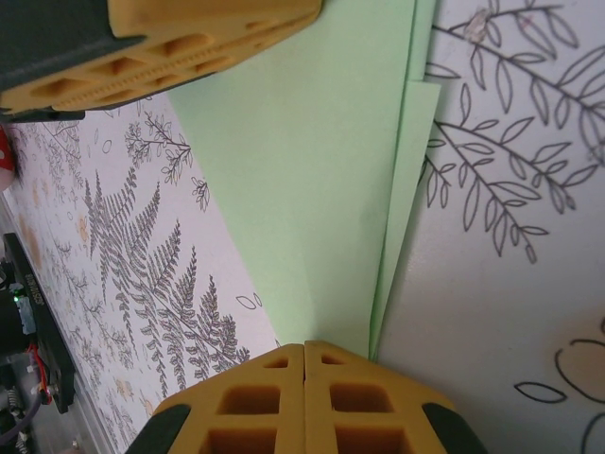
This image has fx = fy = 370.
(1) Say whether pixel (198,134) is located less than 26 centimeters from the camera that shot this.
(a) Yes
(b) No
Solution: a
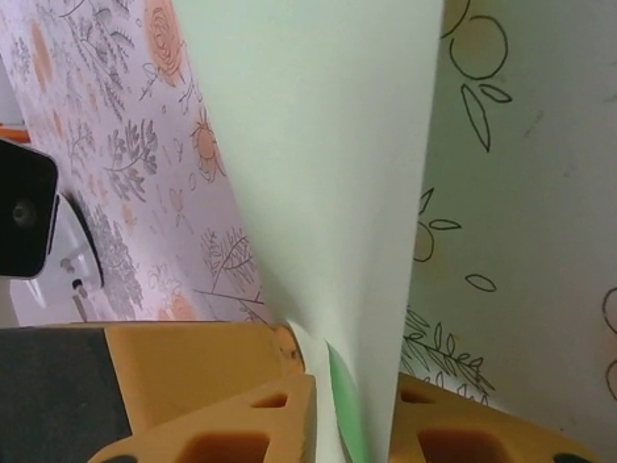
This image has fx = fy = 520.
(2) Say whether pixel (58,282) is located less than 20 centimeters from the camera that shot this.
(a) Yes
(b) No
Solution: b
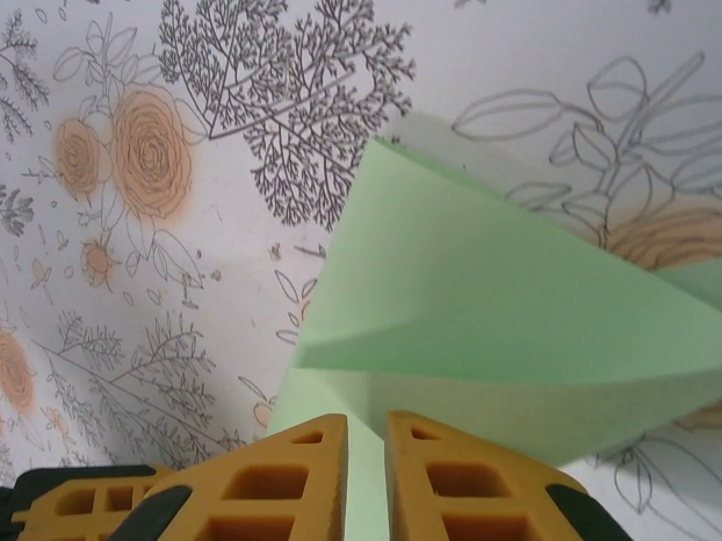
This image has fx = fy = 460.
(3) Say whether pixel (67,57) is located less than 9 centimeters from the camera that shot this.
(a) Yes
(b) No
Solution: b
